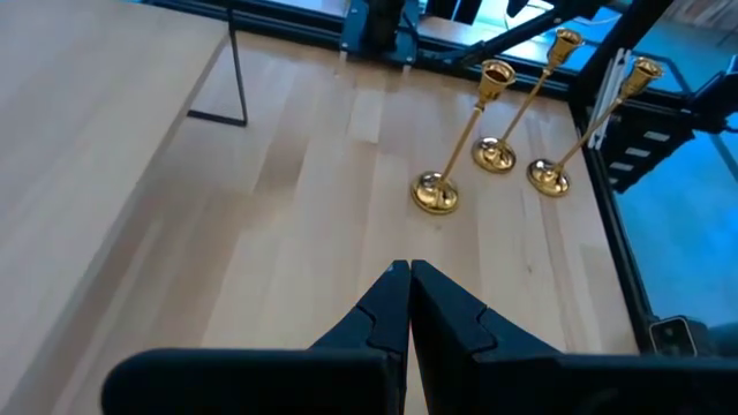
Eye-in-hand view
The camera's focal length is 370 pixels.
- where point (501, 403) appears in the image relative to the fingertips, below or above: below
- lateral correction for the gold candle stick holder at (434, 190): right
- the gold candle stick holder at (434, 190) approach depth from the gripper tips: 0.36 m
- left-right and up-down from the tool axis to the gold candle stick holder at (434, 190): right by 0.07 m; down by 0.08 m
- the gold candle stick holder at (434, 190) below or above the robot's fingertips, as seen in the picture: above
